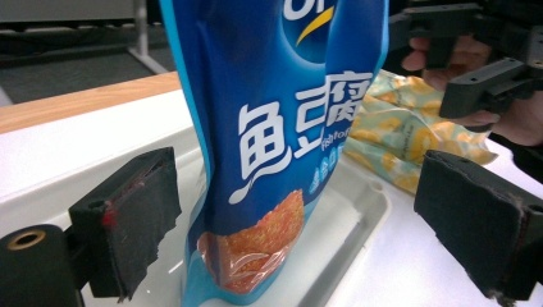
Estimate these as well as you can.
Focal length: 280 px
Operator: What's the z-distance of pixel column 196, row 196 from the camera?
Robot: 10.4 in
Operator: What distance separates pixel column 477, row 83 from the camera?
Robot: 5.5 in
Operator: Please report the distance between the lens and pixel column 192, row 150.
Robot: 11.8 in
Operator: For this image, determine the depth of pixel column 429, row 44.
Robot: 8.7 in
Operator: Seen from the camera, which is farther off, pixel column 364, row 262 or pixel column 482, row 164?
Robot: pixel column 482, row 164
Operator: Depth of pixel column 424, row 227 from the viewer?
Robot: 12.2 in
